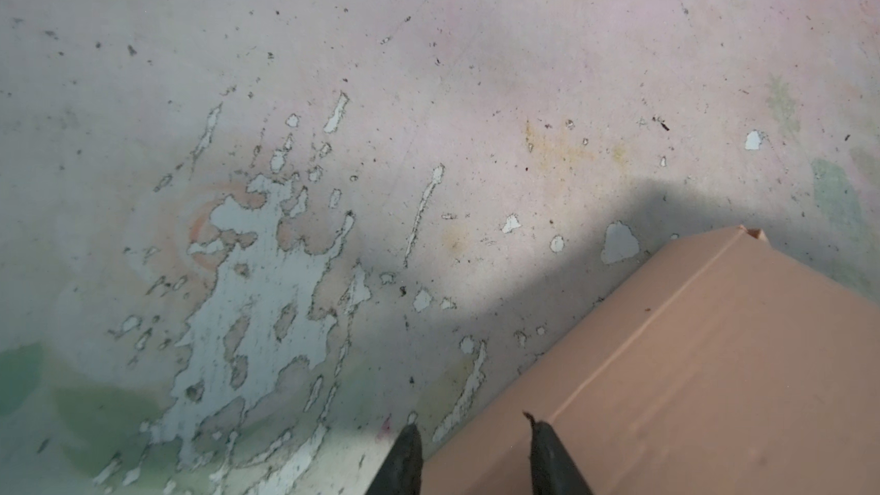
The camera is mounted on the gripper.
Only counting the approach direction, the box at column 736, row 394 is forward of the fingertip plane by 1.5 cm.
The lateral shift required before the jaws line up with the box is 8.3 cm right.
